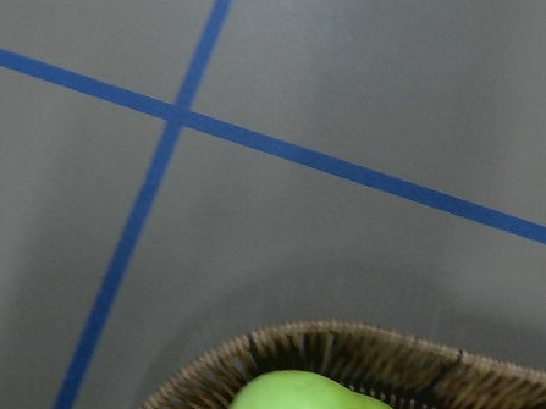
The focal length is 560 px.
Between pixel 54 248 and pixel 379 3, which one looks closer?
pixel 54 248

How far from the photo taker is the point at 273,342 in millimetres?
270

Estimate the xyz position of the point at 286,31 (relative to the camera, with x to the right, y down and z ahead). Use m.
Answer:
(0.008, -0.100, 0.324)

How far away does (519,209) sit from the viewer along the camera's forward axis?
32.1 centimetres

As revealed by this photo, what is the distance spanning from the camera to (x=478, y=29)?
331 millimetres

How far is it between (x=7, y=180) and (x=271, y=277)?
0.506ft

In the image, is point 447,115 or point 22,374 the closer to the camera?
point 22,374

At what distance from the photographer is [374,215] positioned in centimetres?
31.6

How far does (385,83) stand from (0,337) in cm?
25.3

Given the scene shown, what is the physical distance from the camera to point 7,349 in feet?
0.972

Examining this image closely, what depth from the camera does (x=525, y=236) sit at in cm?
31.9

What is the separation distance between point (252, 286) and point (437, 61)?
6.60 inches

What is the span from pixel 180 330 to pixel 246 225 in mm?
67

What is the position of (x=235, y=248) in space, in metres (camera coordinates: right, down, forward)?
(-0.021, 0.024, 0.309)

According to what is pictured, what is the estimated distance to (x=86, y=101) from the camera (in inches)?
12.33

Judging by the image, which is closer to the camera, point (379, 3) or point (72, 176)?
point (72, 176)

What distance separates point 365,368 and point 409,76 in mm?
165

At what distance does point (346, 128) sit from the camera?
320 mm

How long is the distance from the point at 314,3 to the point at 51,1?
5.94 inches

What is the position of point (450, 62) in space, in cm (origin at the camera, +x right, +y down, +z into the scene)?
(10.3, -8.2, 32.8)

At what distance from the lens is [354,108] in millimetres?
322
